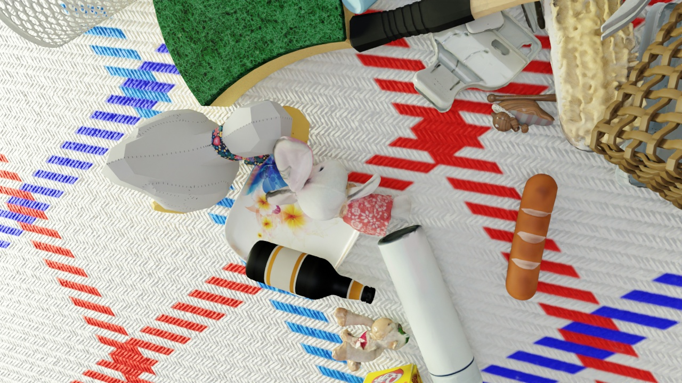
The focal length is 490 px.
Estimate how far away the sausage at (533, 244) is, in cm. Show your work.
Edges: (544, 174), (517, 299)
Physical span ≈ 16.4 cm
Span in pixels = √((544 - 517)² + (299 - 174)²) = 128 px
Distance = focal length × physical span / span in pixels = 490 × 16.4 / 128 = 62.8 cm
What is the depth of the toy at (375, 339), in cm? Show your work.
Edges: (340, 337), (409, 337)
Physical span ≈ 9.6 cm
Span in pixels = 409 - 340 = 69 px
Distance = focal length × physical span / span in pixels = 490 × 9.6 / 69 = 68.2 cm
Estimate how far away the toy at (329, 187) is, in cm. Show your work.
Edges: (275, 163), (409, 212)
Physical span ≈ 18.6 cm
Span in pixels = √((409 - 275)² + (212 - 163)²) = 143 px
Distance = focal length × physical span / span in pixels = 490 × 18.6 / 143 = 63.7 cm
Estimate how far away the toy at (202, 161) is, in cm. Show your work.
Edges: (103, 172), (296, 125)
Physical span ≈ 26.5 cm
Span in pixels = √((296 - 103)² + (172 - 125)²) = 199 px
Distance = focal length × physical span / span in pixels = 490 × 26.5 / 199 = 65.3 cm
